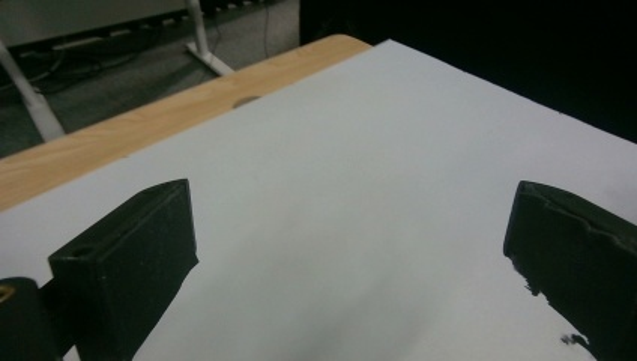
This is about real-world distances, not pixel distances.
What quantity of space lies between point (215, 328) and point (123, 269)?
155mm

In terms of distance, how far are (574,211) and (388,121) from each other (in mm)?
295

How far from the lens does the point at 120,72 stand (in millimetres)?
1546

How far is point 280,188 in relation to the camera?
0.280 m

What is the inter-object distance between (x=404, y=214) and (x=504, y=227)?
0.081m

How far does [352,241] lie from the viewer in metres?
0.247

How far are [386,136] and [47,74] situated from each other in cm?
176.5

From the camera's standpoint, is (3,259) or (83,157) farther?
(83,157)

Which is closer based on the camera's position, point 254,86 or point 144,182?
point 144,182

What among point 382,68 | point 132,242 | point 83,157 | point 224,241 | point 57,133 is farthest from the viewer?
point 57,133

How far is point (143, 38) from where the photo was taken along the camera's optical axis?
5.903 feet

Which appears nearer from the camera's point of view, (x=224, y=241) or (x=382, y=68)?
(x=224, y=241)

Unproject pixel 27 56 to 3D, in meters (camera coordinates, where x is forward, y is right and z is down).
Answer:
(1.531, -1.374, -0.588)

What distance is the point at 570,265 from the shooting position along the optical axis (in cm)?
7.0

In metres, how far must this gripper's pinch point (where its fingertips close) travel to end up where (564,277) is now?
0.063

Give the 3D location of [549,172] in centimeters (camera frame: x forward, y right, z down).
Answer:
(31.3, 22.3, -0.8)

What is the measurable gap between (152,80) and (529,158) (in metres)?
1.608

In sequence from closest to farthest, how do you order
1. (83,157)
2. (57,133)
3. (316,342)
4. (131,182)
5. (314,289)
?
(316,342)
(314,289)
(131,182)
(83,157)
(57,133)

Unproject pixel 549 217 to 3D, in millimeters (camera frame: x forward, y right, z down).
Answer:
(75, 53, 8)

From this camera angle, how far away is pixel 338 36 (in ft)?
1.797

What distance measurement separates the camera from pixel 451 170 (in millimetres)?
307

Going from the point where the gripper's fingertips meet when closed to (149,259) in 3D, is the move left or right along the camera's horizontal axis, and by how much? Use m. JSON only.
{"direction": "left", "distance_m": 0.047}

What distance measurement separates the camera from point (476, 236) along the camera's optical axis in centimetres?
25.6

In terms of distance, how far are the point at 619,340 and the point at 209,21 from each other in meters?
2.322

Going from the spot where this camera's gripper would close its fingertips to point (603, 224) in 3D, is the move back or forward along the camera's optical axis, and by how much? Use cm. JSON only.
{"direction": "back", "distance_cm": 4.8}

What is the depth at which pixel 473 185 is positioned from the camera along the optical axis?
0.967 feet

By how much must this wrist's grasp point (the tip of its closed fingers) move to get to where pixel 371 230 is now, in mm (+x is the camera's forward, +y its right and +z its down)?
(141, 32, 32)
